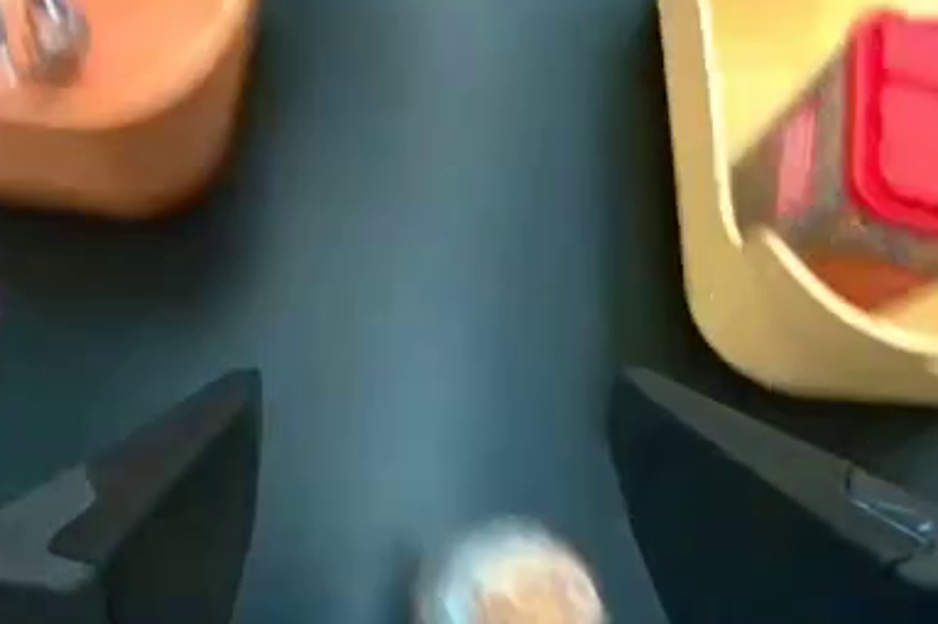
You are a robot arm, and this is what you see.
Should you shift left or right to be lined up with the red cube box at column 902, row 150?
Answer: right
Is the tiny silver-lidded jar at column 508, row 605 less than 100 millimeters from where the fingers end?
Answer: Yes
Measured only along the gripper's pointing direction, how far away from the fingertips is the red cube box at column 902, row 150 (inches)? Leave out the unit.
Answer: 3.8
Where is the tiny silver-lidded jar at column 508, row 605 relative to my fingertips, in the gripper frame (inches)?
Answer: 0.8 to the right, 2.8 down, 1.4 forward
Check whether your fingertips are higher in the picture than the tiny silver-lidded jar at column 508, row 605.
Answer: Yes
